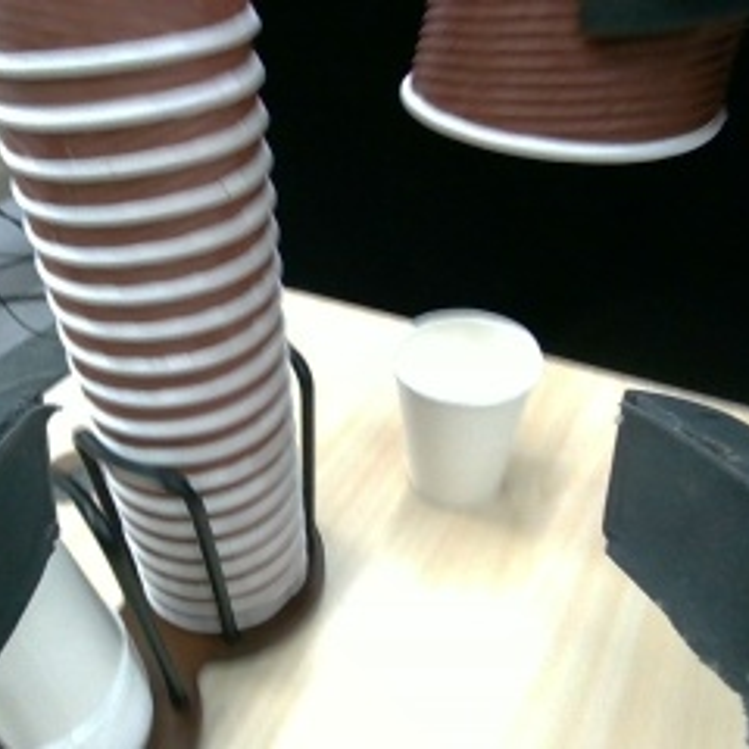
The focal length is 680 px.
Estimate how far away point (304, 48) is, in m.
0.745
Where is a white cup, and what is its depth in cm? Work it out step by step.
Location: (469, 354)
Edges: (422, 497), (486, 314)
Size in pixels = sqrt((486 - 422)^2 + (497 - 314)^2) = 194 px
Real size: about 10.9 cm
Distance = focal length * real size / size in pixels = 680 * 10.9 / 194 = 38.2 cm
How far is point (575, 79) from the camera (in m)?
0.167
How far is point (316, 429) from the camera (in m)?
0.449
